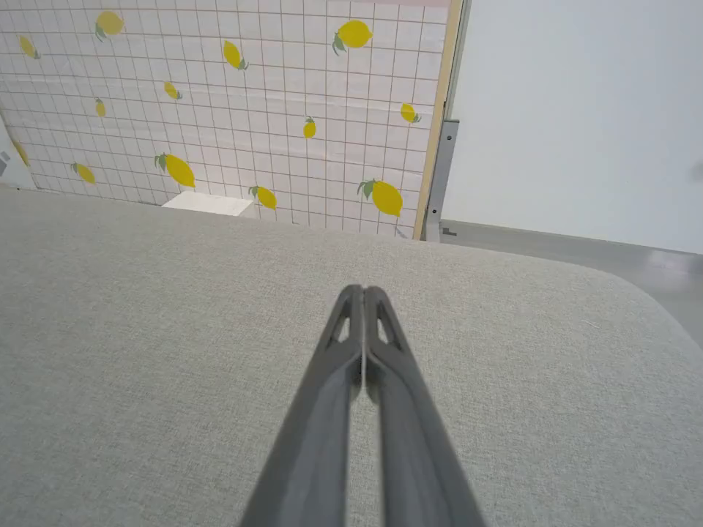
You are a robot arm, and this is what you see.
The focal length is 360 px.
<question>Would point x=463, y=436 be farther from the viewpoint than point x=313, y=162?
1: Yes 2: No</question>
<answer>2</answer>
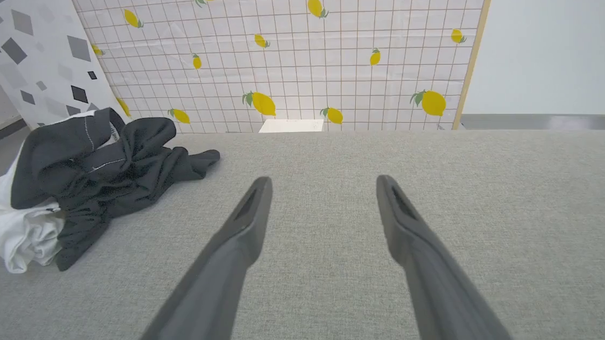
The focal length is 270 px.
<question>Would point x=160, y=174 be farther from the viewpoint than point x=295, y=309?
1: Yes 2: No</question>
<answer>1</answer>
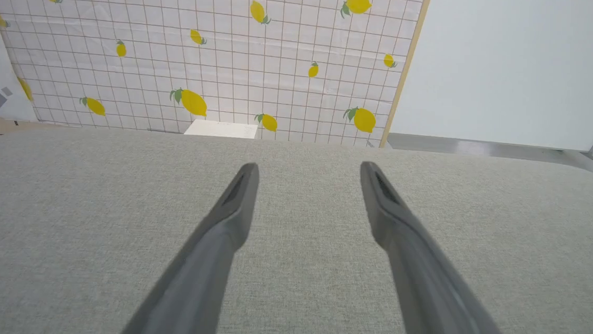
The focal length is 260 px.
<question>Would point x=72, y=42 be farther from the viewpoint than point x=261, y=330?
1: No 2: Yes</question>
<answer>2</answer>
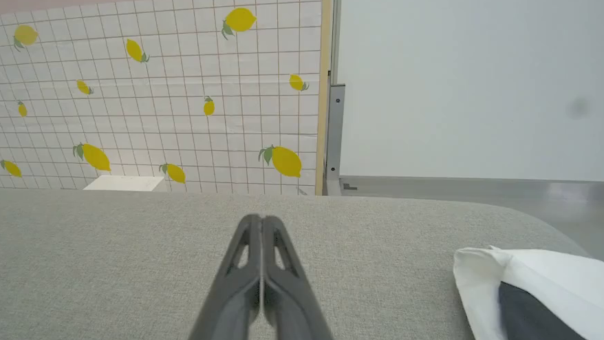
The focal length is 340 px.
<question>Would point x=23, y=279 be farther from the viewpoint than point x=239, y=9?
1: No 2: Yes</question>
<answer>1</answer>
